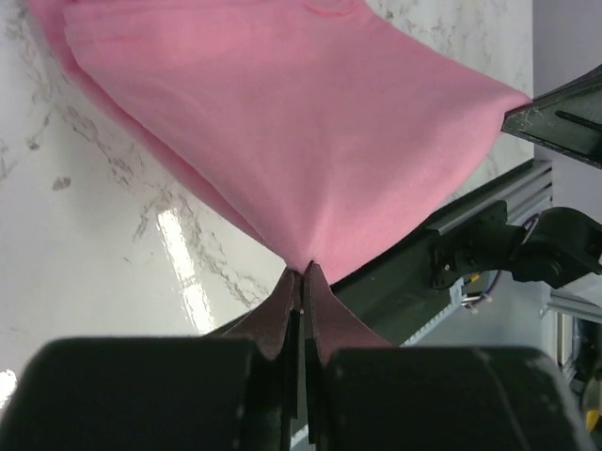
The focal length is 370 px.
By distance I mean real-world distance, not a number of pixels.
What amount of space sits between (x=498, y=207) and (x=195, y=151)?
19.95 inches

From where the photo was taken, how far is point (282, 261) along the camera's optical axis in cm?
33.0

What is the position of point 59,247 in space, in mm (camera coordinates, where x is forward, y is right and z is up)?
(224, -151, -13)

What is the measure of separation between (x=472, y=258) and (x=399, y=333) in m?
0.154

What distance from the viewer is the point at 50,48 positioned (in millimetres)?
208

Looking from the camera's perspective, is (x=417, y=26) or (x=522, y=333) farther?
(x=522, y=333)

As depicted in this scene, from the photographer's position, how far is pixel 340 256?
16.3 centimetres

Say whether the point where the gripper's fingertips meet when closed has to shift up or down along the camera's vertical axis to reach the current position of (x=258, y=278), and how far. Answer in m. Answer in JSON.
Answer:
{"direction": "down", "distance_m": 0.026}

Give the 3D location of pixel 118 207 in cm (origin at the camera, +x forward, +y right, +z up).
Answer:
(24.1, -12.4, 1.3)

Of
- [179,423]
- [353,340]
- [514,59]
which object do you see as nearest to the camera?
[179,423]

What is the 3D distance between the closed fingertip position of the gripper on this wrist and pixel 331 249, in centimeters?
1.8

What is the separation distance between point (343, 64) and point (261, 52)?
2.43 inches

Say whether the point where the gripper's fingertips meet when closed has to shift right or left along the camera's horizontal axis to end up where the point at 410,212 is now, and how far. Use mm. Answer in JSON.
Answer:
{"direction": "right", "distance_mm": 57}

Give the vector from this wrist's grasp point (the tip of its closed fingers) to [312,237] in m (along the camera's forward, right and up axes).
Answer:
(0.003, 0.004, 0.014)

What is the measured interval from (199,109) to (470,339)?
0.541 meters

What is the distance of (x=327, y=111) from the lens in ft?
0.771

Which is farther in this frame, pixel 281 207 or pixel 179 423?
pixel 281 207

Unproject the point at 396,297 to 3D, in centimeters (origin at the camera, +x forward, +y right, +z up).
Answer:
(43.5, 10.7, -8.3)

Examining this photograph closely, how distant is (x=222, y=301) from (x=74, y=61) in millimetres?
191

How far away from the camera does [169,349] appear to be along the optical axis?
3.3 centimetres

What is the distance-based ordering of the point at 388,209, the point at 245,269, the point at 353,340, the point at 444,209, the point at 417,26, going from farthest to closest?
the point at 444,209
the point at 417,26
the point at 245,269
the point at 388,209
the point at 353,340

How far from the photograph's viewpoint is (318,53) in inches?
10.76

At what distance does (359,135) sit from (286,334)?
6.47 inches

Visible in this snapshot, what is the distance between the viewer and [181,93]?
0.209 metres

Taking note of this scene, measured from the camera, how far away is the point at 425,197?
0.660 ft

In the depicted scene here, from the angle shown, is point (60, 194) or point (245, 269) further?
point (245, 269)

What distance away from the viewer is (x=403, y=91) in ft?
0.836
